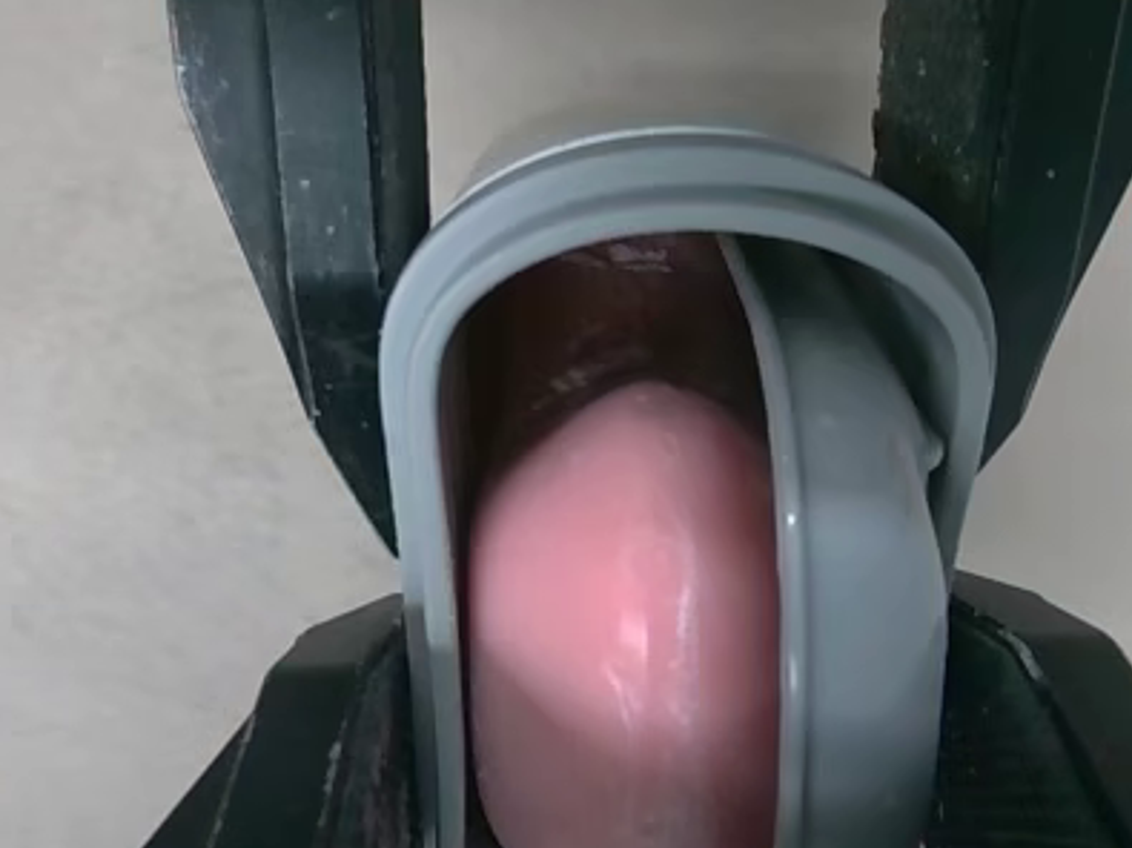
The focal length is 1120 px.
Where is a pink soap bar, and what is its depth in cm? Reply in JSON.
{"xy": [623, 674], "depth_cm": 6.6}
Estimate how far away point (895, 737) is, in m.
0.070
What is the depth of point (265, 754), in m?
0.070
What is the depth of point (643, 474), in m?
0.069
